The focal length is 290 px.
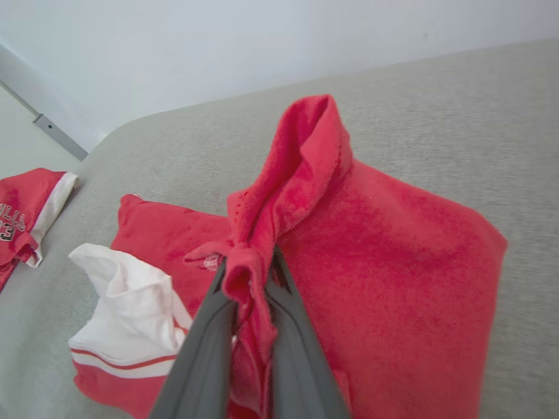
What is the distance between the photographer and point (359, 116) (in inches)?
10.62

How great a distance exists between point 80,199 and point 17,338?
0.22 metres

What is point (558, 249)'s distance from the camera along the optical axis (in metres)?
0.14

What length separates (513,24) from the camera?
458 mm

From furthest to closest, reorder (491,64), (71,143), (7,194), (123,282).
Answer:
(71,143) > (7,194) > (491,64) > (123,282)

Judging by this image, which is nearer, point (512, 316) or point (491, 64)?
point (512, 316)

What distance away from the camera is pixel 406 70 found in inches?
11.85

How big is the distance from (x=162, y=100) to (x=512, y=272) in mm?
928

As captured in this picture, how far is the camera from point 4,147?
86.9 centimetres

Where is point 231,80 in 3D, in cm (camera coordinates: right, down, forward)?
(-12.0, -31.9, 71.6)

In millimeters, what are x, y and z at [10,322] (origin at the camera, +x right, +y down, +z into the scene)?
(-341, 142, 314)

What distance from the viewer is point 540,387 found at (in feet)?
0.38

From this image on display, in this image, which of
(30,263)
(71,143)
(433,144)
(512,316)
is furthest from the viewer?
(71,143)

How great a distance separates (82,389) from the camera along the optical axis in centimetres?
19.2

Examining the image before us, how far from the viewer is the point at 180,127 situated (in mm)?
445

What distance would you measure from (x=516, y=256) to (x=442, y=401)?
83 millimetres

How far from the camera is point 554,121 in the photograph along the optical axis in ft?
0.62

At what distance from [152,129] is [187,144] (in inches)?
6.68

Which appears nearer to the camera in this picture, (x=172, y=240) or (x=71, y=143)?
(x=172, y=240)

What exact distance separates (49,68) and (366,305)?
1.24 m

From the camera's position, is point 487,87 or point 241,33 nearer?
point 487,87

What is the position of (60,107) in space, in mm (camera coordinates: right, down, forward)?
(-873, -410, 1079)

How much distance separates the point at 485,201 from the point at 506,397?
0.10 meters
